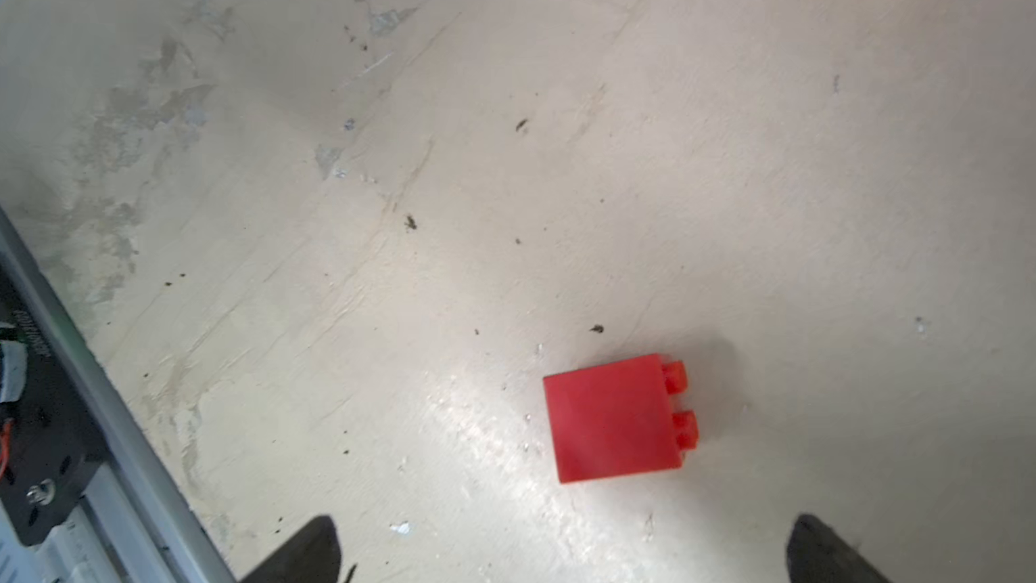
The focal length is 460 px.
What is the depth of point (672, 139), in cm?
17.5
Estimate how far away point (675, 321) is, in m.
0.167
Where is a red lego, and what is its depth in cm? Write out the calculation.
Location: (621, 430)
Edge pixels: (551, 429), (674, 409)
Apparent span = sqrt((674 - 551)^2 + (429 - 409)^2) = 125 px
Real span ≈ 3.9 cm
Depth = focal length * real span / apparent span = 460 * 3.9 / 125 = 14.4 cm
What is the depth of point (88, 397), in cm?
26.5
